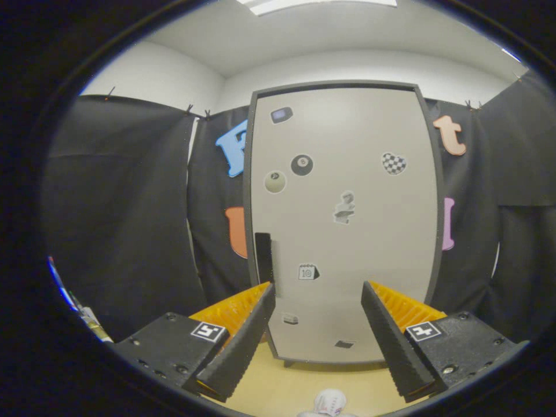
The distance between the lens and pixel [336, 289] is 33.4 centimeters.
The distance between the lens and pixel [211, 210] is 103.5 centimeters.
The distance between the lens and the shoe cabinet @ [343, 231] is 33.0 centimeters.
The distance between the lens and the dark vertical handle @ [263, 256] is 37.0 centimeters.
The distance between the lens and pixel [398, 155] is 28.8 centimeters.
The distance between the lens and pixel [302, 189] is 35.5 centimeters.
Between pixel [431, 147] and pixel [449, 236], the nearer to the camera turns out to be pixel [431, 147].
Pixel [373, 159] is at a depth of 30.7 centimeters.
